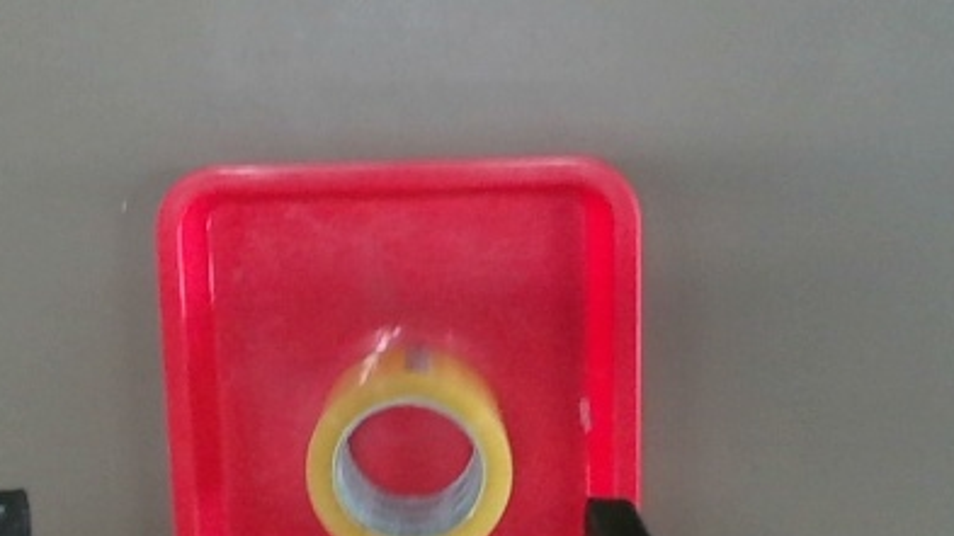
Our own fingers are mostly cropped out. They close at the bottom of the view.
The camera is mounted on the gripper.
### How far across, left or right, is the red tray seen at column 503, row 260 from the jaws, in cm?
right 8.7 cm

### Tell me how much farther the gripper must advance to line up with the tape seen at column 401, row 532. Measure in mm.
~344 mm

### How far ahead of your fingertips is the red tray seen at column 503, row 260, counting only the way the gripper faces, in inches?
~15.0 in

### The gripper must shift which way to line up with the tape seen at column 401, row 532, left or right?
right

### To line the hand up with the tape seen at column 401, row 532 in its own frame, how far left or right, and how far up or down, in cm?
right 2.8 cm / down 18.0 cm

